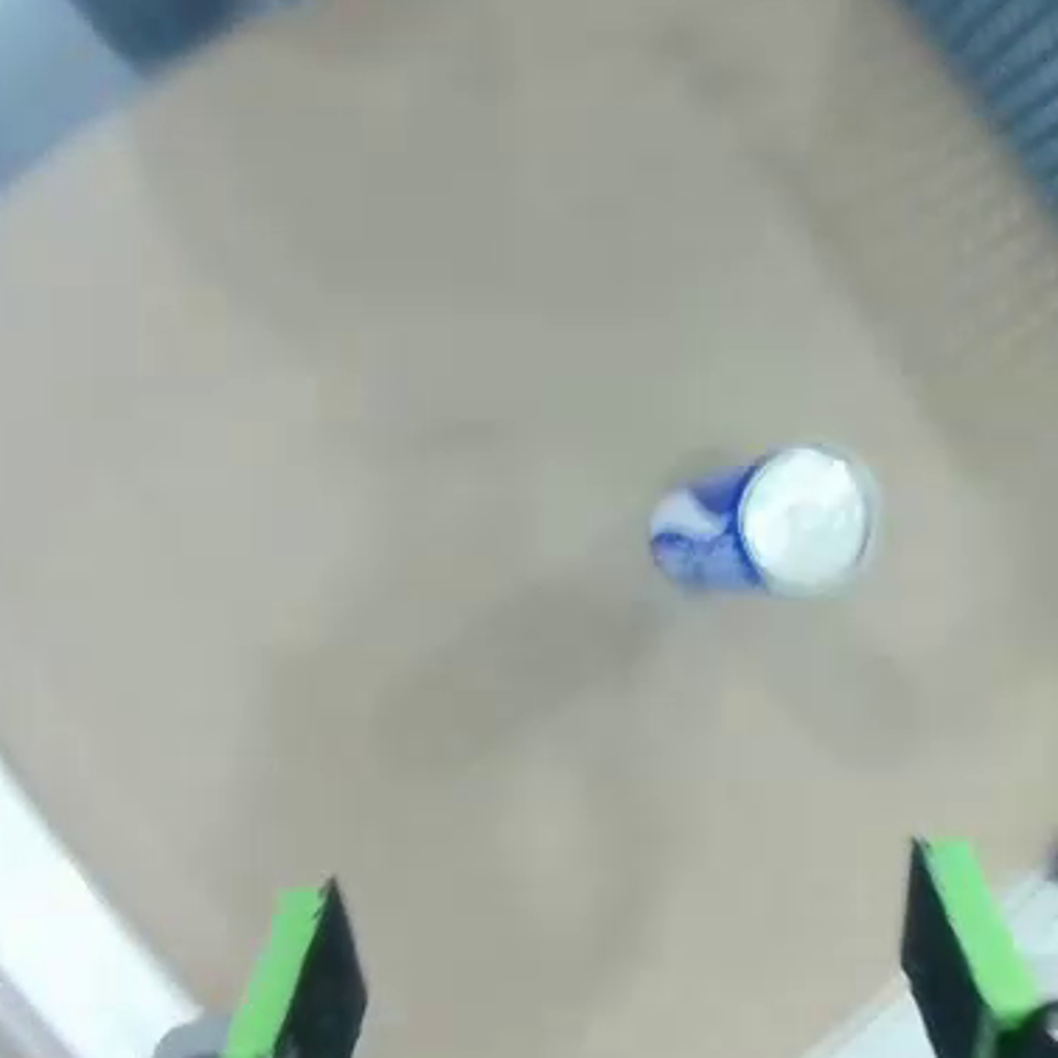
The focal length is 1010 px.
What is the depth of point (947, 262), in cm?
49.1
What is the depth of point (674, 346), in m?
0.465
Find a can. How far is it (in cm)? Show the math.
Location: (775, 526)
Opposite edges: (764, 458), (764, 590)
Size in the image = 590 - 458 = 132 px
Real size: about 4.6 cm
Distance from the camera = focal length * real size / size in the image = 1010 * 4.6 / 132 = 35.2 cm
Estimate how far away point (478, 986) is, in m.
0.456
